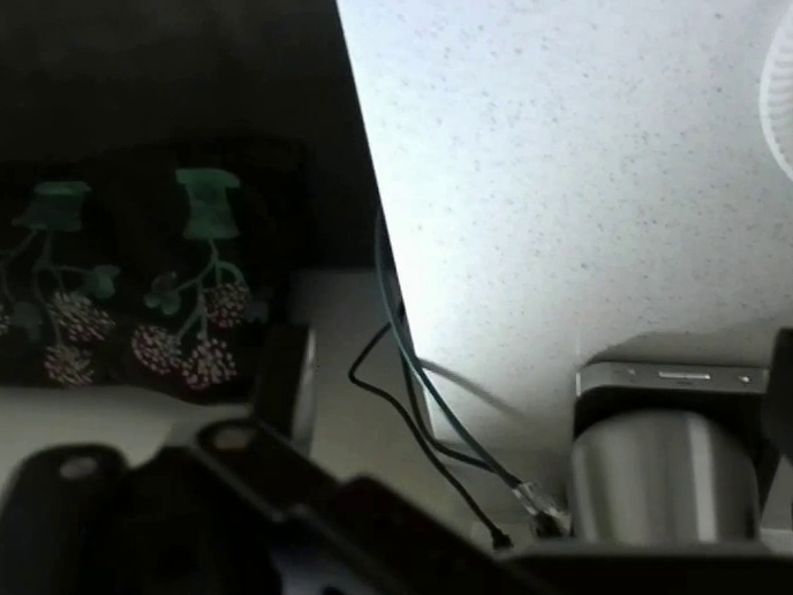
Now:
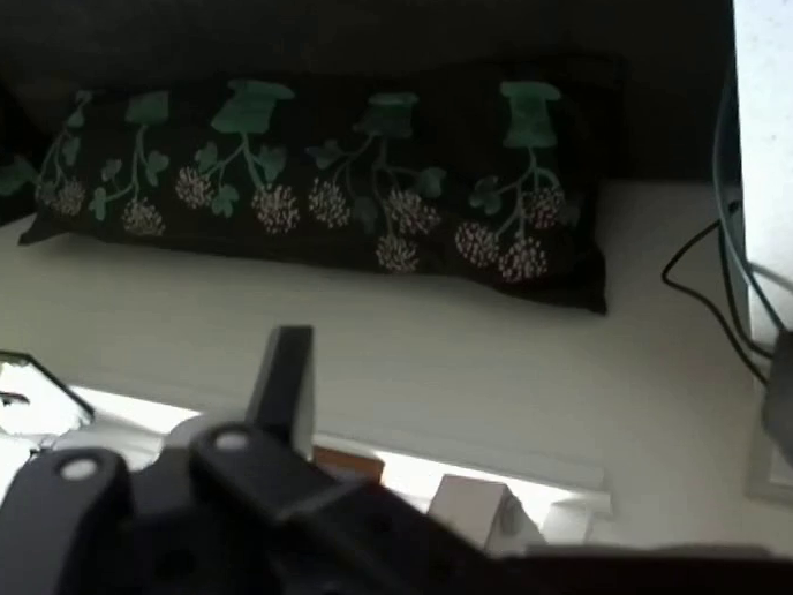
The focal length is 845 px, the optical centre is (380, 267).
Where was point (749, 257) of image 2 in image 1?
[418, 353]
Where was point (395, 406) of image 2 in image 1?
hidden
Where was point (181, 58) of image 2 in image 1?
out of view
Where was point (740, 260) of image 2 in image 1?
[409, 356]
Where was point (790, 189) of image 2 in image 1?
[443, 281]
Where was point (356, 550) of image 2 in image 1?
on the gripper
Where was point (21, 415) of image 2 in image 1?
out of view
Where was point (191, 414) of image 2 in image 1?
out of view
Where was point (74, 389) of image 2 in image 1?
out of view
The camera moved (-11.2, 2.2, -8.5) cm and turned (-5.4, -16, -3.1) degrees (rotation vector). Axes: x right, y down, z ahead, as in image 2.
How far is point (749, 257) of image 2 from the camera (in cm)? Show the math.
In image 1: (418, 353)
Lens distortion: small
With the camera's turn undone = (418, 353) rotated by (5.4, 16, 3.1) degrees = (660, 284)
Disparity in x = 660 − 749 = -89 px
Pixels from centre = 660 − 380 = 280 px
Depth = (focal length × move right − pixels from centre × move ahead) ÷ disparity = (845 × (-11.2) − 280 × (-8.5)) ÷ (-89) = (-9464 − (-2380)) ÷ (-89) = -7084 ÷ (-89) = 79.6 cm
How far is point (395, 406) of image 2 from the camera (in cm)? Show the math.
In image 1: hidden, so can't triangulate
Depth ≈ 113.8 cm
